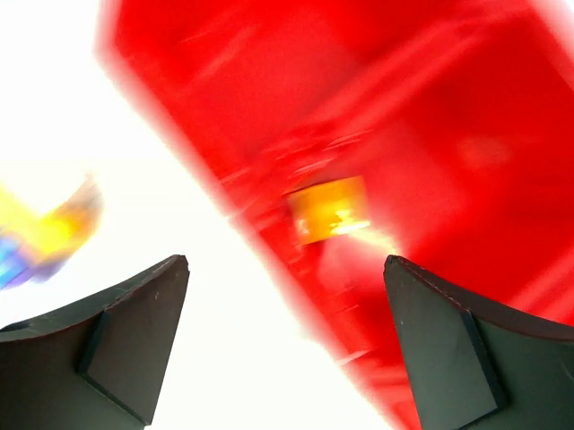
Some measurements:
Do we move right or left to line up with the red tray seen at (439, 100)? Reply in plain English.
Going by the photo, right.
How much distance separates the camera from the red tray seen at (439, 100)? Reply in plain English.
I'd say 0.232m.
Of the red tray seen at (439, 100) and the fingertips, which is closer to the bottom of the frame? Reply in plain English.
The fingertips are nearer the bottom of the frame than the red tray seen at (439, 100).
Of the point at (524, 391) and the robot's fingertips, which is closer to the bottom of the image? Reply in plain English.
The point at (524, 391) is closer to the bottom edge than the robot's fingertips.
